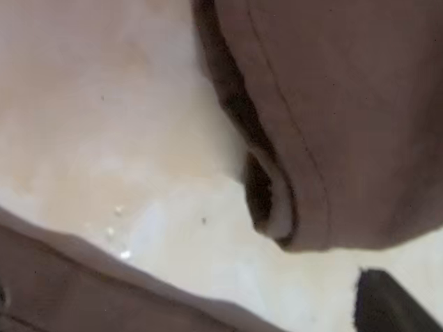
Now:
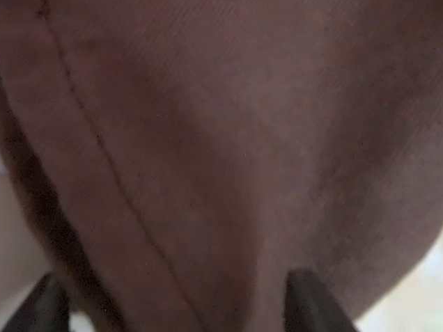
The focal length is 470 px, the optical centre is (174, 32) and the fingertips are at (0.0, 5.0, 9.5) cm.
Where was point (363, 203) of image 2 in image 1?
out of view
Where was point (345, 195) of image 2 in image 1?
[435, 145]
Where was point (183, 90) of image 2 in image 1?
[321, 50]
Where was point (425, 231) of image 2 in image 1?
out of view
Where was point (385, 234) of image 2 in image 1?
out of view
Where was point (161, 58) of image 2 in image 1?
[307, 26]
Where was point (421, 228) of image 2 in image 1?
out of view
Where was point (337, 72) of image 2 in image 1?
[432, 58]
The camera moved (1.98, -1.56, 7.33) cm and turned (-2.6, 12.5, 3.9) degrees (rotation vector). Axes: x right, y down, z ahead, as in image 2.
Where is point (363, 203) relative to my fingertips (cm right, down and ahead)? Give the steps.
Match in image 1: out of view, so can't triangulate
Estimated depth ≈ 12.8 cm
Right of the camera ≈ 5.1 cm
Down from the camera ≈ 4.4 cm
From the fingertips = (right, down, depth) - fingertips = (5.1, 4.4, 12.8) - (0.0, 5.0, 9.5) = (5.1, -0.6, 3.3) cm
Would the fingertips close on that exact spot? no
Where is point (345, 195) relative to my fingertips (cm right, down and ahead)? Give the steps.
Match in image 1: (435, 145)
Lens distortion: small
With the camera's turn undone = (435, 145) rotated by (2.6, -12.5, -3.9) degrees = (318, 101)
Parallax in y = 101 - 195 = -94 px
Pixels from centre = 101 - 32 = 69 px
Depth = (focal length * move down - pixels from centre * move ahead) / parallax = (470 * (-1.56) - 69 * 7.33) / (-94) = (-733.2 - 505.77) / (-94) = -1238.97 / (-94) = 13.2 cm
Right of the camera ≈ 4.8 cm
Down from the camera ≈ 4.3 cm
From the fingertips = (right, down, depth) - fingertips = (4.8, 4.3, 13.2) - (0.0, 5.0, 9.5) = (4.8, -0.7, 3.7) cm
Would the fingertips close on that exact spot? no
